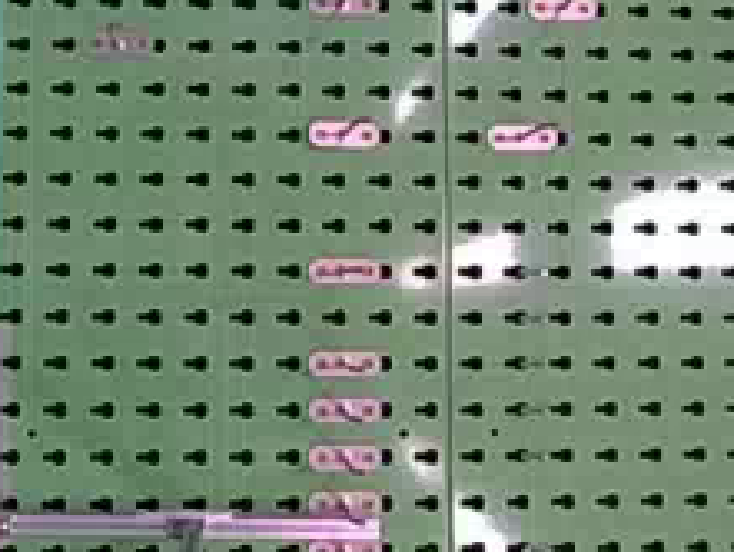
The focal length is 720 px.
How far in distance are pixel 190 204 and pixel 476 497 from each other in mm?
437

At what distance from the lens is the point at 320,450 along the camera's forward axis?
2.494ft

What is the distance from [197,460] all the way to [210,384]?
0.09m

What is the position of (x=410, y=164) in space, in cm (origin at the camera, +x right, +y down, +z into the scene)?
(4.4, -12.1, 78.7)

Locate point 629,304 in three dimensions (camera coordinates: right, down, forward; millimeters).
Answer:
(281, 30, 827)

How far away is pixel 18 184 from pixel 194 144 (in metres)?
0.20

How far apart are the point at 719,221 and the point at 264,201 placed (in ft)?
1.65

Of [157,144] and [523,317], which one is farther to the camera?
[523,317]

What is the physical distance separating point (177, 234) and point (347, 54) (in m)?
0.27

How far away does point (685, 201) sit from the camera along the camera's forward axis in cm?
84.2

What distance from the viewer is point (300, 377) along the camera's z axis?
759mm

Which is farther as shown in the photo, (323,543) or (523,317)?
(523,317)

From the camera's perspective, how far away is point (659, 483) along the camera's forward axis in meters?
0.83

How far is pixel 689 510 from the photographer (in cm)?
83.2

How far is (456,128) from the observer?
0.80 metres

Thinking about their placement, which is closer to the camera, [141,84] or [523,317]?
[141,84]

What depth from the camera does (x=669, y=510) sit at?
0.83m

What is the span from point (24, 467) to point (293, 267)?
0.35 meters

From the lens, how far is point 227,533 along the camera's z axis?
0.72 metres

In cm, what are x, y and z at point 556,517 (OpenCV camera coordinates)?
(19.7, 25.6, 80.5)

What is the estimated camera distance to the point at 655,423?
829mm
